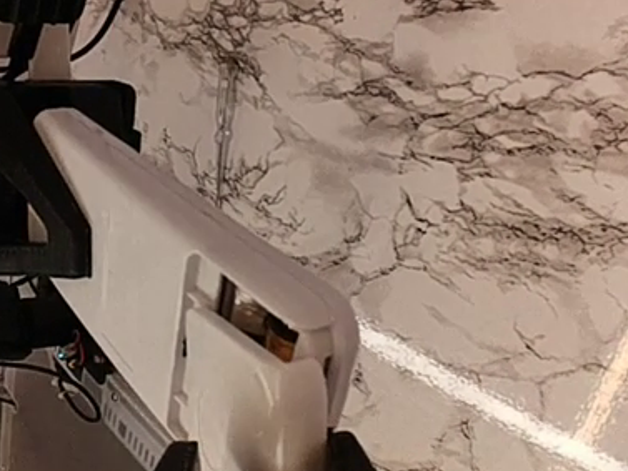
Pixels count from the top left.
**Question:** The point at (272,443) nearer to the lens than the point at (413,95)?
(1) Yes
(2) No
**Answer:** 1

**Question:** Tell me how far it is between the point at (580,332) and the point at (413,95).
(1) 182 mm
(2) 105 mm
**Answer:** 1

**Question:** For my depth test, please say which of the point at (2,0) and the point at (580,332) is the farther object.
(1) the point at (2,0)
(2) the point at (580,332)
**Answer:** 2

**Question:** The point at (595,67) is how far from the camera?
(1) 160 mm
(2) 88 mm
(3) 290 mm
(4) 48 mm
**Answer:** 3

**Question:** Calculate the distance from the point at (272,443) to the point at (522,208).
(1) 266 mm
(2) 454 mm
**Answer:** 1

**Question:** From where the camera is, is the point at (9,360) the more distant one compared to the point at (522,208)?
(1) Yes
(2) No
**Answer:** 1

